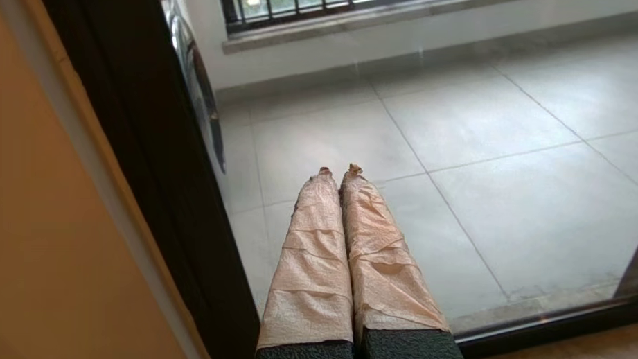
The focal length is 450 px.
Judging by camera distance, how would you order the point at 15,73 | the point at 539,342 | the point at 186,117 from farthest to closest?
the point at 539,342 → the point at 186,117 → the point at 15,73

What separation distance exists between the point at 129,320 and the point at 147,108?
285 mm

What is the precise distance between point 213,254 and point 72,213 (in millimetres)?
244

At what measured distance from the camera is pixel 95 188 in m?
0.467

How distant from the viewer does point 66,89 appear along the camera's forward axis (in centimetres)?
45.5

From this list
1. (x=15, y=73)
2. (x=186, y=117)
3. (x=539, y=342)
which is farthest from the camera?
(x=539, y=342)

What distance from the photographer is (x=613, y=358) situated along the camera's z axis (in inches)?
40.95

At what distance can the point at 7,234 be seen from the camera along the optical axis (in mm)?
470

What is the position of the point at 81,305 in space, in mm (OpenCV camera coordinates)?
(-303, 160, 552)

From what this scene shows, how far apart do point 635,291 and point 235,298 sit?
0.956 m

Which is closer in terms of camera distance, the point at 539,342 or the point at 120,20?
the point at 120,20

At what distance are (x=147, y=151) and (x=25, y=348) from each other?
1.039ft

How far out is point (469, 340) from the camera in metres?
1.043

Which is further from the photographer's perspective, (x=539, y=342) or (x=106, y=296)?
(x=539, y=342)

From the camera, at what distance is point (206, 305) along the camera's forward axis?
74.4 centimetres

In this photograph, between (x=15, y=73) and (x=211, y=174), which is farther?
(x=211, y=174)

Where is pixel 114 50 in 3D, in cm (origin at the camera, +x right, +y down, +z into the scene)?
(-21.8, -13.7, 48.1)

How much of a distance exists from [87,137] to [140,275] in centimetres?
18.0

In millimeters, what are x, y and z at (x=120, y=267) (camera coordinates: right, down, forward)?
(-242, 108, 535)

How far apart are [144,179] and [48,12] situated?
0.215 m

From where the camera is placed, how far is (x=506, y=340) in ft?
3.509

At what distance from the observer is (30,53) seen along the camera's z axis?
0.395m

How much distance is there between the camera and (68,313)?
0.554 m
